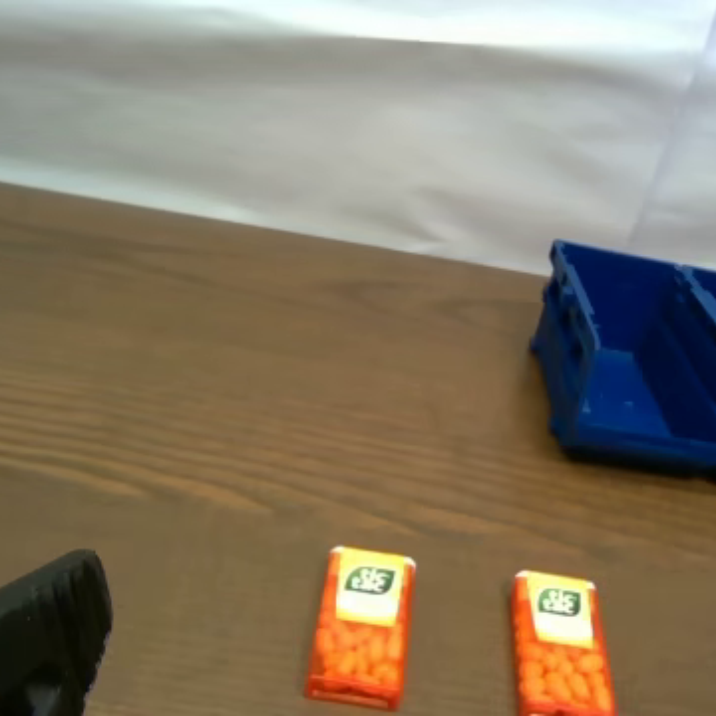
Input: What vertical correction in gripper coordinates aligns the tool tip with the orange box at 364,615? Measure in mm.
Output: down 140 mm
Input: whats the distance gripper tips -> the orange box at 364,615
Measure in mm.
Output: 185 mm
